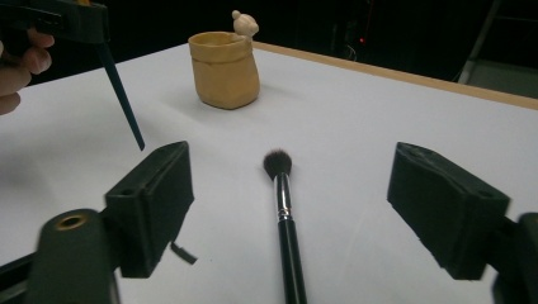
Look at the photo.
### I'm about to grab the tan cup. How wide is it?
7.4 centimeters

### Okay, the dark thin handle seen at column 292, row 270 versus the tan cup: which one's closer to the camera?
The dark thin handle

